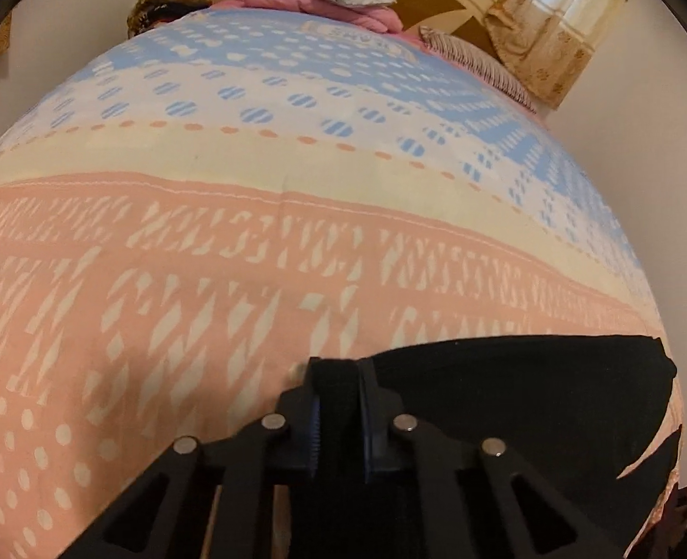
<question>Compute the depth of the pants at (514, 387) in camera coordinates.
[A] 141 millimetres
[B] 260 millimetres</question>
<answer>A</answer>
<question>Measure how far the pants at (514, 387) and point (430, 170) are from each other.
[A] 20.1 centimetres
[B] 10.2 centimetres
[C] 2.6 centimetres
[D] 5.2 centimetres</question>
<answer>A</answer>
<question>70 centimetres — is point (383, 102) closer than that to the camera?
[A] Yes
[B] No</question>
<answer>A</answer>
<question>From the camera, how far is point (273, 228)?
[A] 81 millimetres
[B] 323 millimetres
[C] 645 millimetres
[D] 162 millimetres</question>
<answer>D</answer>
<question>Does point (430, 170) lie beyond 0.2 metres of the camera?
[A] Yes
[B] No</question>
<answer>A</answer>
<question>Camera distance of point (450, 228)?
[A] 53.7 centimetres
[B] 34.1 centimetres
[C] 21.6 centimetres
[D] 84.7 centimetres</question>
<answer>C</answer>
